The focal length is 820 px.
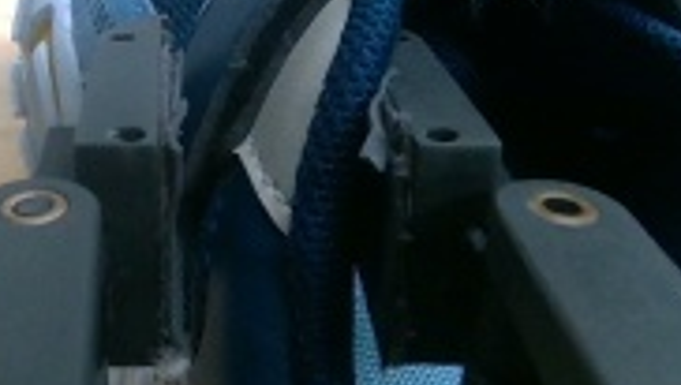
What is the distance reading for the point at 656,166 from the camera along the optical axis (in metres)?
0.13

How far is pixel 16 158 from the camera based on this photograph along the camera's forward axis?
1.333 feet

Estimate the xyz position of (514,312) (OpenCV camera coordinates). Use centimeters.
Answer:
(1.4, 1.0, 7.4)

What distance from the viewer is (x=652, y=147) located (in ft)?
0.42

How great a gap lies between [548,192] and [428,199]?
0.01 m

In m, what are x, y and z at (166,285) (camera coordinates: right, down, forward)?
(-0.018, 0.010, 0.084)

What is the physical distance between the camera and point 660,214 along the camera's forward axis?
0.13 m

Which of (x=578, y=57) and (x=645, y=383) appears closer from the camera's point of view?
(x=645, y=383)

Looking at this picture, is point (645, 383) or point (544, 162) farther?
point (544, 162)

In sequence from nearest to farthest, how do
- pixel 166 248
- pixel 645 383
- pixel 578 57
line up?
pixel 645 383 → pixel 166 248 → pixel 578 57

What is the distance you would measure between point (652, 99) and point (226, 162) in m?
0.07

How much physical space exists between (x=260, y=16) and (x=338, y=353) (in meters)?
0.04

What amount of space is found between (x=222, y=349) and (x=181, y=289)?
0.01 metres

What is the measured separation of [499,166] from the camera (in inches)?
3.35

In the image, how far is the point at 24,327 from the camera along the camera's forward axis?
2.34 inches

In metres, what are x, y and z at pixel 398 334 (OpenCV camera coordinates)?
(0.006, 0.015, 0.090)

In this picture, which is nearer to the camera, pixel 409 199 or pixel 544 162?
pixel 409 199

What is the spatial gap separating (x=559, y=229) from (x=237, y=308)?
1.48 inches

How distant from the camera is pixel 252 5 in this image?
93 millimetres

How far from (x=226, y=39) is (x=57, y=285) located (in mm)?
41

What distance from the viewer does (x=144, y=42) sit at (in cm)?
10.0

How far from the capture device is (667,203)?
0.13 metres

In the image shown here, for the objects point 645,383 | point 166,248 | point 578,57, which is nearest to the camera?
point 645,383
